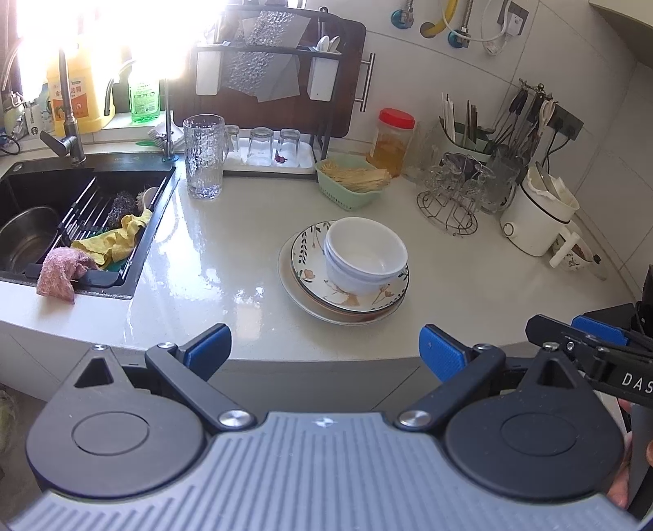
The estimated depth of pixel x=580, y=251 from the camera is 0.68 m.
The estimated depth of pixel x=232, y=117 from the camera is 0.63 m.
The estimated depth of pixel x=425, y=104 from the camera is 0.73 m.
